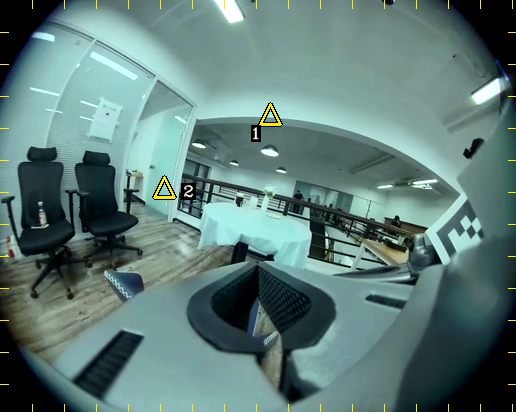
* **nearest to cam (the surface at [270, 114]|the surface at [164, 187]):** The surface at [270, 114]
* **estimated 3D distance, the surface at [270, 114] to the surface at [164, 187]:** 93.8 inches
